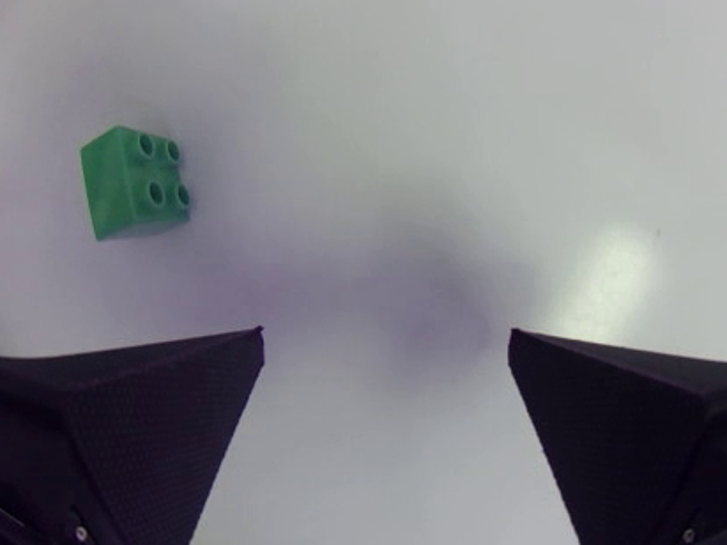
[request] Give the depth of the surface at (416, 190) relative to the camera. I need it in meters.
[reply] Approx. 0.121 m.
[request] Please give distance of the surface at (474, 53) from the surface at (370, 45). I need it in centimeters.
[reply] Approx. 3.4 cm.
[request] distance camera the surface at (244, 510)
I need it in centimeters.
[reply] Approx. 14.9 cm.
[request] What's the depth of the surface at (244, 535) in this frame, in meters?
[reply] Approx. 0.153 m.
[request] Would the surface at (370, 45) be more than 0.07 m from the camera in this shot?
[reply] Yep.
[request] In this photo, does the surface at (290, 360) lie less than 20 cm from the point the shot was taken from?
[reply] Yep.
